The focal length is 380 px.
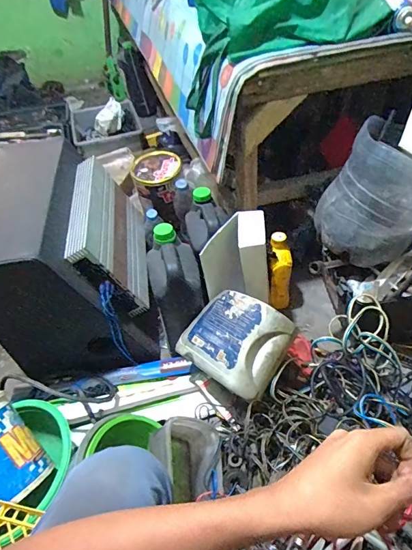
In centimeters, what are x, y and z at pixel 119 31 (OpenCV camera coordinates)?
(-44.9, -126.9, 224.2)

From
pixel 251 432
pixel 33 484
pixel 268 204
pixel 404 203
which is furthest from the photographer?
pixel 268 204

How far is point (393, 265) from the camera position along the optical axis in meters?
0.926

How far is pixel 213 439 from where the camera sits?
2.614 ft

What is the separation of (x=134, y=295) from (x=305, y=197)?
0.551 meters

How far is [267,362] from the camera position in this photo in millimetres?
766

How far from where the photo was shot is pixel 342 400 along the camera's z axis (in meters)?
0.825

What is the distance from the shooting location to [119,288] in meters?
0.919

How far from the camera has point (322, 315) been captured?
108.3 centimetres

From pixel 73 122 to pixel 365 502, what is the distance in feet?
6.653

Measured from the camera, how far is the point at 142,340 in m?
1.023

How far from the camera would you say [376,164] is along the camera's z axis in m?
0.821

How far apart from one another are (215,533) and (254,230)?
65.9cm

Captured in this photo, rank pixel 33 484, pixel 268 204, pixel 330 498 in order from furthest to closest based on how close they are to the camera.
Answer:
pixel 268 204
pixel 33 484
pixel 330 498

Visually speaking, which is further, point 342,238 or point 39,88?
point 39,88

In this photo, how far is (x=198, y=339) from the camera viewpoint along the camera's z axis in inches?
32.95

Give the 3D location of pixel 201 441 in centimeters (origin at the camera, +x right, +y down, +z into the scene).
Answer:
(-0.9, 36.4, 80.1)

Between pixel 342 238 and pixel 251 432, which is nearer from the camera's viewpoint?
pixel 251 432

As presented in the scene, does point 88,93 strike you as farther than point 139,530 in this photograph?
Yes

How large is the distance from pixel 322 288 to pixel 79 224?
0.693 meters

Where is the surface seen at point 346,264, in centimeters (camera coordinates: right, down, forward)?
(35.0, -2.3, 94.6)

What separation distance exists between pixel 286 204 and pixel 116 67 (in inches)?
62.13

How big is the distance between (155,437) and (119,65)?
2.054 metres
